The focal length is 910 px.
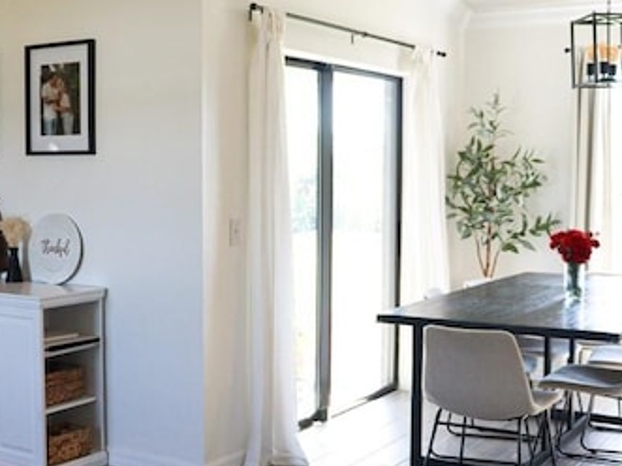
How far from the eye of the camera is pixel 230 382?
14.1 feet

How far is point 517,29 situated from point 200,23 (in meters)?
3.80

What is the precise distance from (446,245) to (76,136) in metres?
3.02

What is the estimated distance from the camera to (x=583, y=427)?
16.7ft

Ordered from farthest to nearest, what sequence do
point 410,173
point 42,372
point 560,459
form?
point 410,173
point 560,459
point 42,372

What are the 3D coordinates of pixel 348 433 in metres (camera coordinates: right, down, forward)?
(0.20, 1.10, 5.09)

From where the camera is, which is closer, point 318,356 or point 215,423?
point 215,423

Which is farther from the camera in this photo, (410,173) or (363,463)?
(410,173)

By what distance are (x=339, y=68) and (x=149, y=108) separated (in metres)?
1.57

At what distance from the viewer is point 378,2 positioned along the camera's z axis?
5.69 metres

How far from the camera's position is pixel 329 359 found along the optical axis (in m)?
5.37

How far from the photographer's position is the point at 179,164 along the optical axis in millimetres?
4064

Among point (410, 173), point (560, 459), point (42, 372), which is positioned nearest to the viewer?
point (42, 372)

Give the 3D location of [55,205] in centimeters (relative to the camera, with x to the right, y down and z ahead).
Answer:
(-127, -14, 445)

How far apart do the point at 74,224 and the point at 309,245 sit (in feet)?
4.60

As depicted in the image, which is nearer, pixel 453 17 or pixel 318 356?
pixel 318 356

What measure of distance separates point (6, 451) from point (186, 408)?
2.87ft

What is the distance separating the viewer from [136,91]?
415 cm

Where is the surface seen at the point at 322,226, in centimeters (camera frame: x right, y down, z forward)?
(6, -4, 527)

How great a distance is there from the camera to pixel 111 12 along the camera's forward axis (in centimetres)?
420

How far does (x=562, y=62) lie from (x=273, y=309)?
3696 mm

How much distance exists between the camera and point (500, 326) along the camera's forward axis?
13.1 feet

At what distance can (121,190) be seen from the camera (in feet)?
13.9
